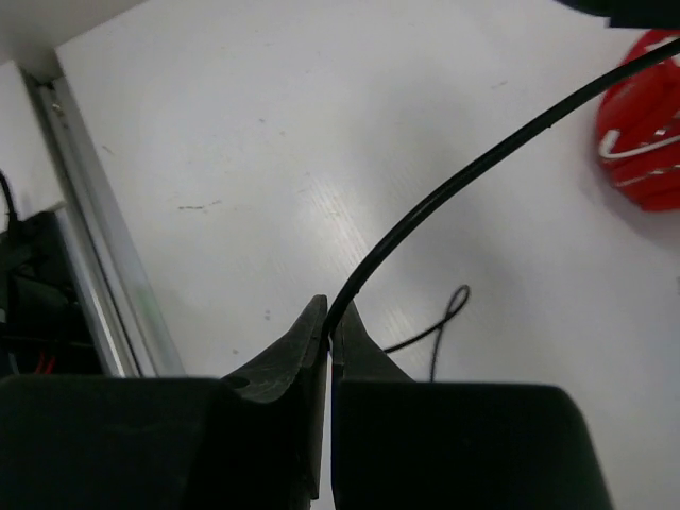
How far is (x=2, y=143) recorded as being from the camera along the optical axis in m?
0.419

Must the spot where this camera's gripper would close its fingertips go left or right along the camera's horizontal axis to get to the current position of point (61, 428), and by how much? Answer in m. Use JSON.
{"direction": "left", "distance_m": 0.016}

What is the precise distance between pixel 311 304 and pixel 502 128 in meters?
0.316

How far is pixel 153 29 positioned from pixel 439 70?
31.3 centimetres

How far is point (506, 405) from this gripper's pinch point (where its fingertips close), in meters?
0.119

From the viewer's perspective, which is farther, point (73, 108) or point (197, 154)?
point (73, 108)

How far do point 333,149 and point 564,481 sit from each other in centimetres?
37.9

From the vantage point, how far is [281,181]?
1.268ft

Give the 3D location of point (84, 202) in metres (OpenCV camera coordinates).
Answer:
(-0.260, -0.049, 0.406)

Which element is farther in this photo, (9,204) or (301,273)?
(9,204)

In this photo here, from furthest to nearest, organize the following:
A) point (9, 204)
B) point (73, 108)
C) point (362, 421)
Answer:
point (73, 108)
point (9, 204)
point (362, 421)

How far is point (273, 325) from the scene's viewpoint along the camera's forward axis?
0.350m

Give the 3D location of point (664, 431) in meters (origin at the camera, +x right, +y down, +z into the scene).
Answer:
(0.230, 0.131, 0.301)

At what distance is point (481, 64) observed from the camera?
1.309 feet

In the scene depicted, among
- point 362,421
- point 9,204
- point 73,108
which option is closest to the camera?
point 362,421

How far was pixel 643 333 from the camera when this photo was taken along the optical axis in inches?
12.60

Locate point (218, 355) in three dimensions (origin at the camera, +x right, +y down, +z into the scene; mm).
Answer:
(-110, 87, 348)

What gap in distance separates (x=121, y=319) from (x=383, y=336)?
23.3 centimetres

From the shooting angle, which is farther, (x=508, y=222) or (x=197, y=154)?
(x=197, y=154)

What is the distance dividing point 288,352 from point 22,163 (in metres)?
0.460

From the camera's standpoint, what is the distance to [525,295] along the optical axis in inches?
13.26

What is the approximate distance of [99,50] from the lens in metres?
0.451

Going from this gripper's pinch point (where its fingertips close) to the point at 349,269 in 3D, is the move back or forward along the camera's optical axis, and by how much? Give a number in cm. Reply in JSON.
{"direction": "forward", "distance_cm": 20.8}

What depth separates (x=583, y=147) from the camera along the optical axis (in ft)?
1.201

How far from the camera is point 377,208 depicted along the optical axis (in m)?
0.370

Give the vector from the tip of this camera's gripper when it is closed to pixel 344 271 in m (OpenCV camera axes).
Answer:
(0.002, -0.002, 0.208)

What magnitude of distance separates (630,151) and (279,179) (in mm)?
281
